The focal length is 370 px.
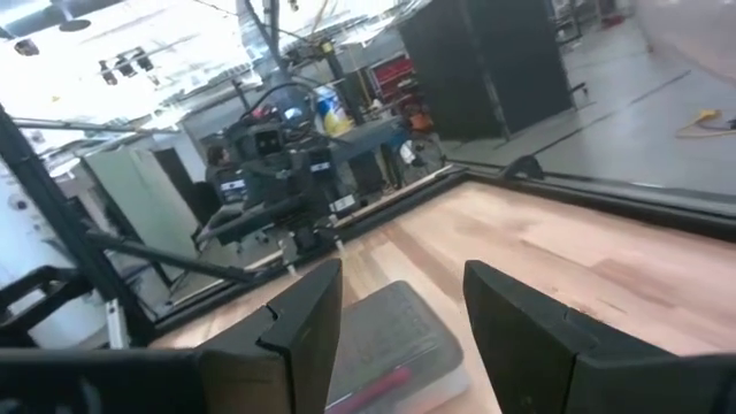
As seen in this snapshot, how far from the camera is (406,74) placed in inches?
188.73

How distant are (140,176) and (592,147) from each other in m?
4.583

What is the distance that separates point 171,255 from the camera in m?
0.751

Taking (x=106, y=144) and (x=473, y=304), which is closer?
(x=473, y=304)

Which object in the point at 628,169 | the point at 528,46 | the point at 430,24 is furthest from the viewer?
the point at 430,24

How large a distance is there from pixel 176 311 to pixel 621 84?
14.652 feet

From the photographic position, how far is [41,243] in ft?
13.345

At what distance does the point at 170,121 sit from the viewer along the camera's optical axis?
4426mm

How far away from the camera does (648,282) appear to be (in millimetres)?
333

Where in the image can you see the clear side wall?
(438,391)

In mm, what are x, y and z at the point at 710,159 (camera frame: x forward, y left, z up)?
(2186, -2026, 297)

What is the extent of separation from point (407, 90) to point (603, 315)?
4.842m

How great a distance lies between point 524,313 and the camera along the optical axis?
0.073 metres

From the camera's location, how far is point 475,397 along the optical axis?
0.301 m

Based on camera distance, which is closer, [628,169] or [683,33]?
[628,169]

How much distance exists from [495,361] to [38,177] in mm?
830

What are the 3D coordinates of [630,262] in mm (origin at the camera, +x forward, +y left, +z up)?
(364, -259, -53)

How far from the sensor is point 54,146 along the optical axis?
4182 millimetres
